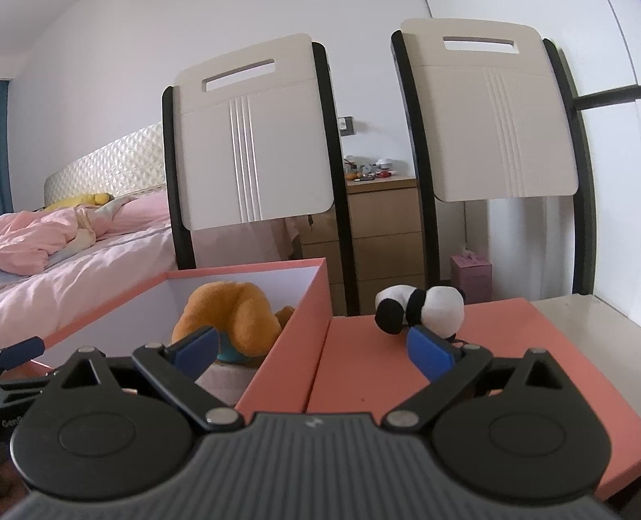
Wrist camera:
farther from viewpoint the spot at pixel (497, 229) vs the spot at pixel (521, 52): the spot at pixel (497, 229)
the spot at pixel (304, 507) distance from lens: 3.3 centimeters
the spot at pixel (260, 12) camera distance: 114.1 centimeters
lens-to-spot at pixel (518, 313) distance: 35.4 centimeters
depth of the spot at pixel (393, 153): 125.9 centimeters
